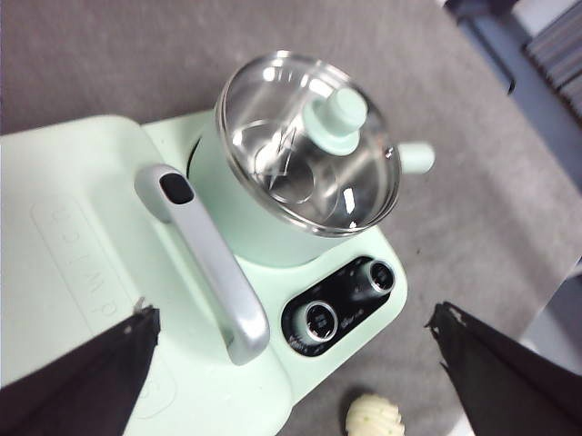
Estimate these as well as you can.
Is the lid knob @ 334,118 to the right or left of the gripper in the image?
right
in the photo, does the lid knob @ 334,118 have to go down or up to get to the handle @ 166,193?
down
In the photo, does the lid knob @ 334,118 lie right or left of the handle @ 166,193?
right
